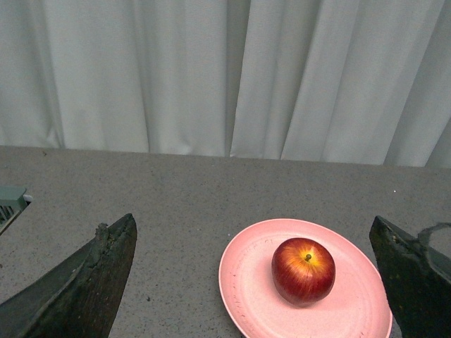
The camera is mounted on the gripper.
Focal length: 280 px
For the apple to end up horizontally centred in the image, which way sideways does it need to move?
=> Left.
Which way — right or left — should the gripper move to line up with the plate near <354, 310>?
=> Right.
